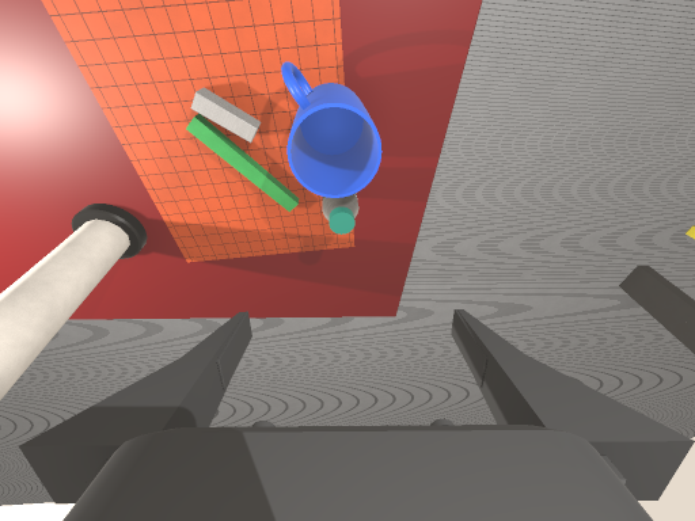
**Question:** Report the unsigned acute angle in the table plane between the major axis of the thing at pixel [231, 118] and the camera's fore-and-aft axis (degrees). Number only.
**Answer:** 52

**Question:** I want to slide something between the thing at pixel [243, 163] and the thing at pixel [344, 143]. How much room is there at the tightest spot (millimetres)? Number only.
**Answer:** 66

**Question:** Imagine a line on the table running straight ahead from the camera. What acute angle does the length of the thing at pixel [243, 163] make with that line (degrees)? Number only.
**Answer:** 38

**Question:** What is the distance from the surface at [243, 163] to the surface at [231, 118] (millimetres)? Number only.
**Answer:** 59

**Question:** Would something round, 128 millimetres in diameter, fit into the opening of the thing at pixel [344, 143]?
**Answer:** nope

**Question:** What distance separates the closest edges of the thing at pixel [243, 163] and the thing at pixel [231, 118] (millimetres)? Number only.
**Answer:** 11

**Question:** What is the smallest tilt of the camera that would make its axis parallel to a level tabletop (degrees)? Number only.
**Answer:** 50

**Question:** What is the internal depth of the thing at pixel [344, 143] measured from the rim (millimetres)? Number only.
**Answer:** 112

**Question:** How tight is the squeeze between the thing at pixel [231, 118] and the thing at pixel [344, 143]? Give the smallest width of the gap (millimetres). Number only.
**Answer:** 44

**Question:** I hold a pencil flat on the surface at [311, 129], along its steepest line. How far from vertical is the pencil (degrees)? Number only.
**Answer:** 89

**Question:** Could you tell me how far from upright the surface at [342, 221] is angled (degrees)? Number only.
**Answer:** 89

